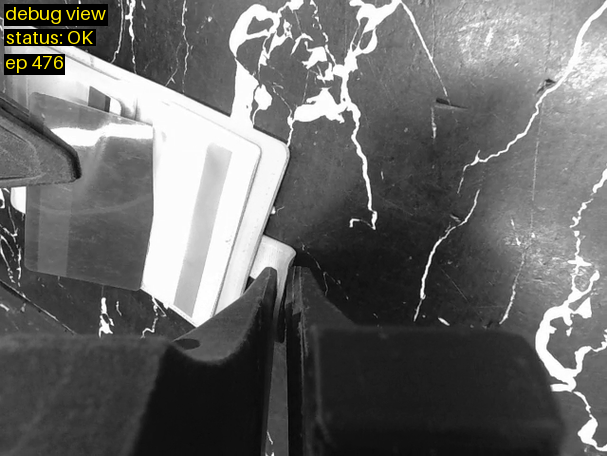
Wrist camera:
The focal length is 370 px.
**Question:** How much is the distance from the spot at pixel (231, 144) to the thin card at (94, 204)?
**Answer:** around 7.7 cm

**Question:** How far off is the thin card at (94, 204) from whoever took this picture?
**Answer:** around 17.3 cm

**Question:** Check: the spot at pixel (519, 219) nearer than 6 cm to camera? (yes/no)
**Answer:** no

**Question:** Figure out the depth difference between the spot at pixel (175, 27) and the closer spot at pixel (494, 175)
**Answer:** around 3.0 cm

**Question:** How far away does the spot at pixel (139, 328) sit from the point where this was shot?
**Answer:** around 21.5 cm

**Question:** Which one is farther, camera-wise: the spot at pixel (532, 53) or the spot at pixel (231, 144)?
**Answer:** the spot at pixel (231, 144)

